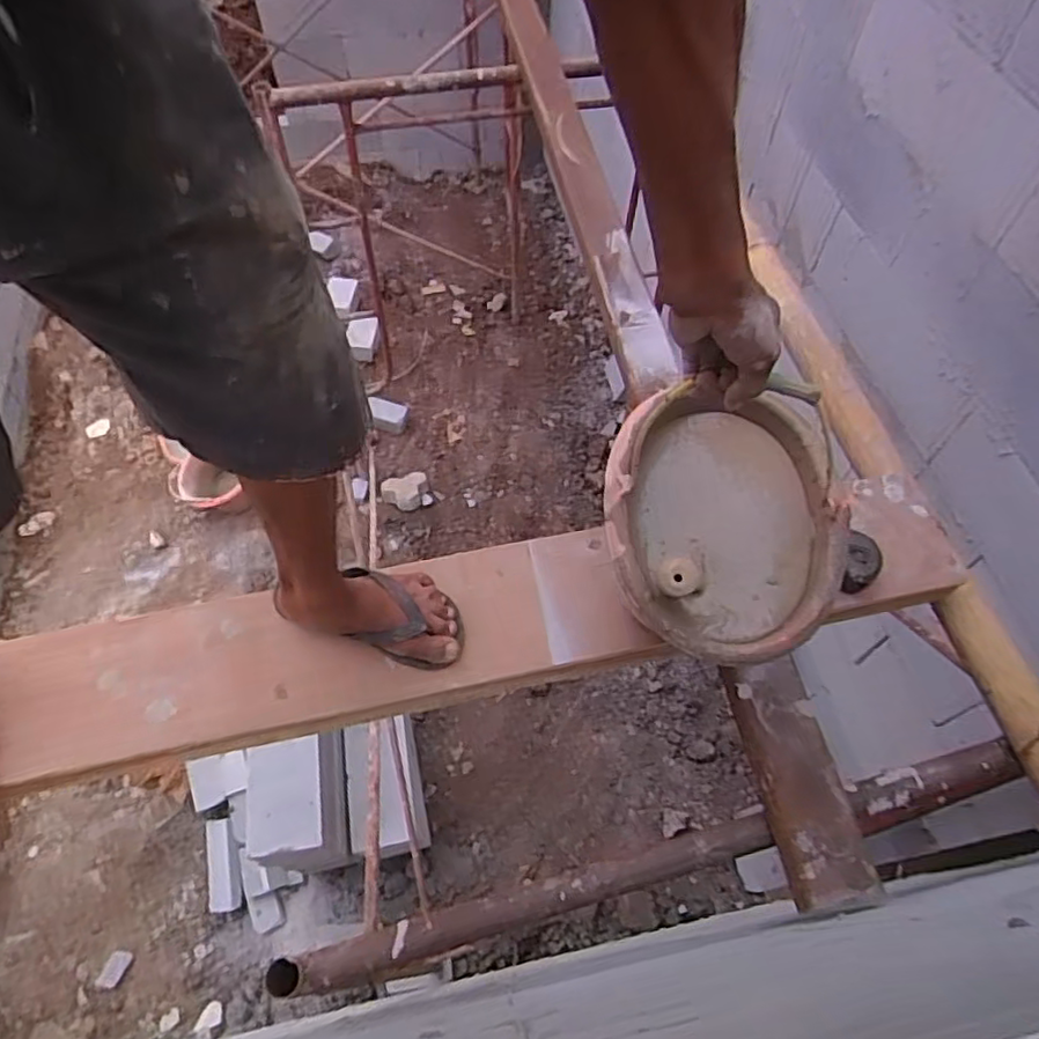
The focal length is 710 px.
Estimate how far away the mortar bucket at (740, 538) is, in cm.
72.1
